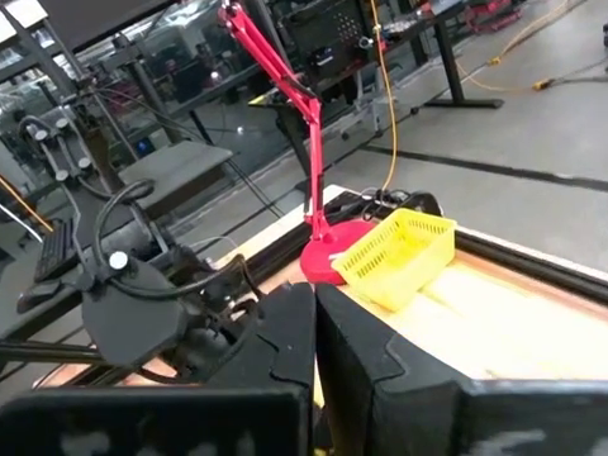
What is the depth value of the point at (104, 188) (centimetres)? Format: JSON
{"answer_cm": 37.3}
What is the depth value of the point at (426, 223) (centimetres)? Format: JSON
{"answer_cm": 63.3}
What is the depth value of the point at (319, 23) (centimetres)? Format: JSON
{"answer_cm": 238.6}
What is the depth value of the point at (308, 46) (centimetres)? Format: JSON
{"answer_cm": 238.2}
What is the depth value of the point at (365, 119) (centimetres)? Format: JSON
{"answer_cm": 379.6}
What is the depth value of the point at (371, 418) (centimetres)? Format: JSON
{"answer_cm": 6.2}
